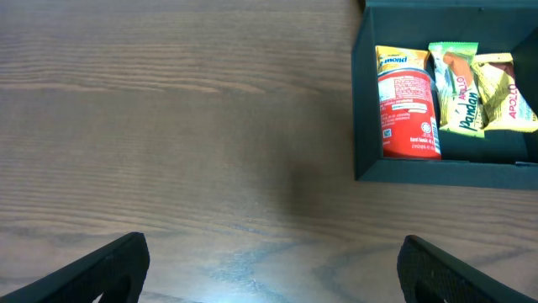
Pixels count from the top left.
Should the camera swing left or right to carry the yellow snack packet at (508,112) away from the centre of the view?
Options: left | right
left
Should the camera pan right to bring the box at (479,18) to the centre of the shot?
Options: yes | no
yes
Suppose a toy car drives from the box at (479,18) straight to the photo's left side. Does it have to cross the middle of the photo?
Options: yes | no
yes
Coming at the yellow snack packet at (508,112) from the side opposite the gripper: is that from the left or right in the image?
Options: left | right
right
